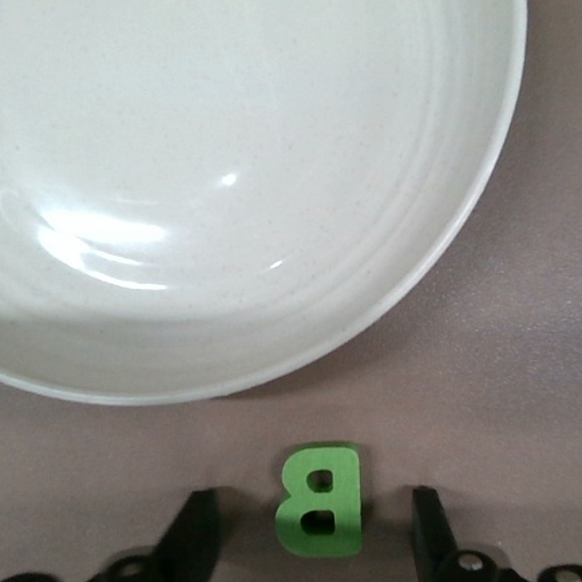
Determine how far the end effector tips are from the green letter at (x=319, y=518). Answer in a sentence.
The green letter at (x=319, y=518) is located 0.010 m from the end effector's fingertips.

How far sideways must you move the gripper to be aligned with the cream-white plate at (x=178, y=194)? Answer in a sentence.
Relative to the jaws, the side-to-side position of the cream-white plate at (x=178, y=194) is 0.040 m to the left.

